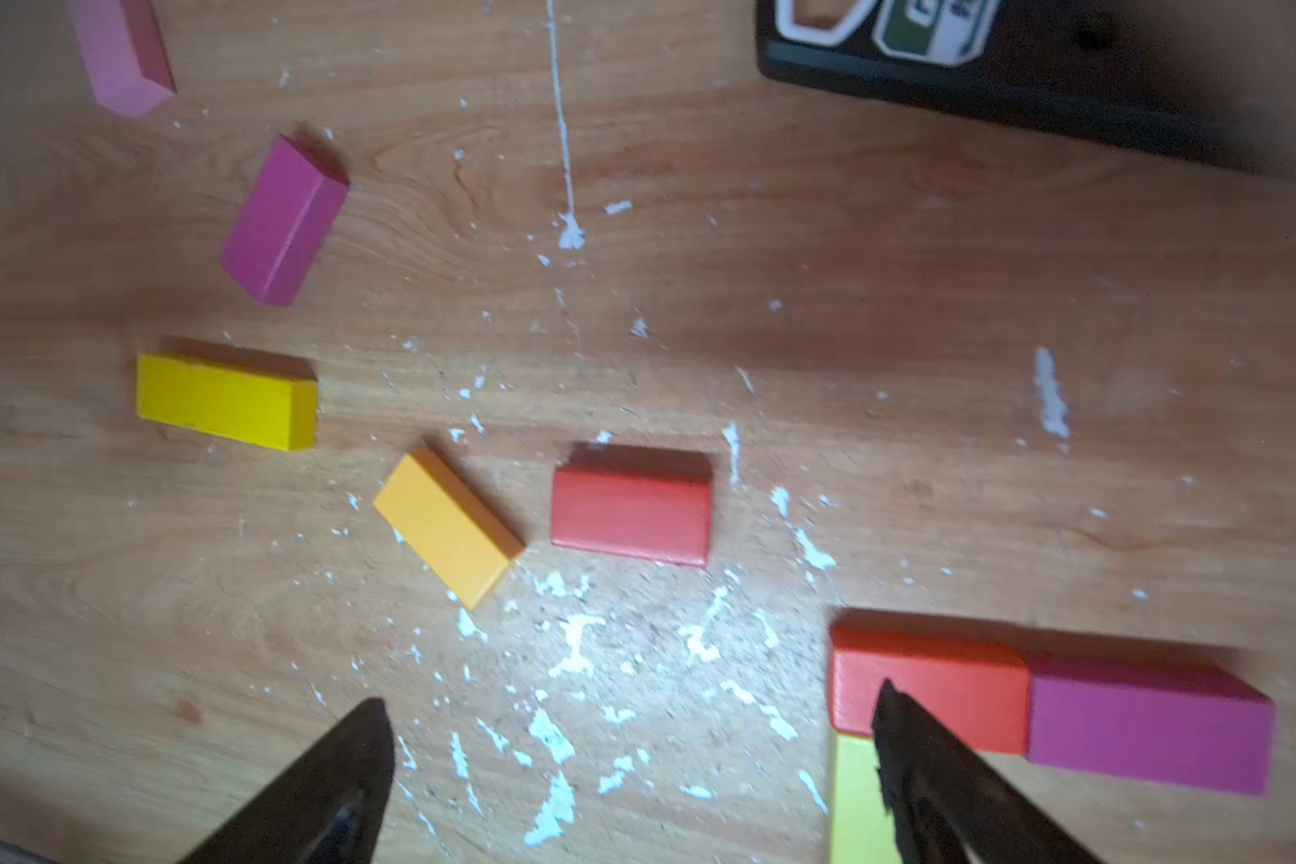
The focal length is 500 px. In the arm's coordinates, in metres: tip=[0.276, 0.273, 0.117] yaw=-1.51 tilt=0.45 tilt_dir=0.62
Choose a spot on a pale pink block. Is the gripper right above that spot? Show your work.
Pale pink block: at (124, 57)
Where the gripper would land: (701, 568)
Gap right in the image ≈ -0.261 m
Gap up in the image ≈ 0.197 m
Image right, in the arm's axes = (cos(yaw), sin(yaw)) = (cos(-1.51), sin(-1.51)) = (0.061, -0.998)
Image up, in the arm's axes = (-sin(yaw), cos(yaw)) = (0.998, 0.061)
Move = gap right × image right + gap up × image up = -0.261 × (0.061, -0.998) + 0.197 × (0.998, 0.061) = (0.181, 0.272) m
Target = tip + move = (0.276, 0.273) + (0.181, 0.272) = (0.457, 0.545) m
Length of the move = √(0.181² + 0.272²) = 0.327 m
Lined up (within 0.02 m)? 0.327 ≥ 0.02, so no
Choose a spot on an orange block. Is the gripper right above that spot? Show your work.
Orange block: at (970, 679)
Where the gripper would land: (701, 568)
Gap right in the image ≈ 0.087 m
Gap up in the image ≈ -0.027 m
Image right, in the arm's axes = (cos(yaw), sin(yaw)) = (cos(-1.51), sin(-1.51)) = (0.061, -0.998)
Image up, in the arm's axes = (-sin(yaw), cos(yaw)) = (0.998, 0.061)
Move = gap right × image right + gap up × image up = 0.087 × (0.061, -0.998) + (-0.027) × (0.998, 0.061) = (-0.022, -0.088) m
Target = tip + move = (0.276, 0.273) + (-0.022, -0.088) = (0.254, 0.185) m
Length of the move = √((-0.022)² + (-0.088)²) = 0.091 m
Lined up (within 0.02 m)? 0.091 ≥ 0.02, so no
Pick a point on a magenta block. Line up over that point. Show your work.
Magenta block: at (1150, 723)
Where the gripper would land: (701, 568)
Gap right in the image ≈ 0.136 m
Gap up in the image ≈ -0.033 m
Image right, in the arm's axes = (cos(yaw), sin(yaw)) = (cos(-1.51), sin(-1.51)) = (0.061, -0.998)
Image up, in the arm's axes = (-sin(yaw), cos(yaw)) = (0.998, 0.061)
Move = gap right × image right + gap up × image up = 0.136 × (0.061, -0.998) + (-0.033) × (0.998, 0.061) = (-0.025, -0.138) m
Target = tip + move = (0.276, 0.273) + (-0.025, -0.138) = (0.251, 0.135) m
Length of the move = √((-0.025)² + (-0.138)²) = 0.140 m
Lined up to begin with (within 0.02 m)? 0.140 ≥ 0.02, so no
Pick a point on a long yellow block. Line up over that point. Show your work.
Long yellow block: at (219, 399)
Where the gripper would land: (701, 568)
Gap right in the image ≈ -0.222 m
Gap up in the image ≈ 0.055 m
Image right, in the arm's axes = (cos(yaw), sin(yaw)) = (cos(-1.51), sin(-1.51)) = (0.061, -0.998)
Image up, in the arm's axes = (-sin(yaw), cos(yaw)) = (0.998, 0.061)
Move = gap right × image right + gap up × image up = -0.222 × (0.061, -0.998) + 0.055 × (0.998, 0.061) = (0.041, 0.225) m
Target = tip + move = (0.276, 0.273) + (0.041, 0.225) = (0.317, 0.498) m
Length of the move = √(0.041² + 0.225²) = 0.229 m
Lined up to begin with (within 0.02 m)? 0.229 ≥ 0.02, so no
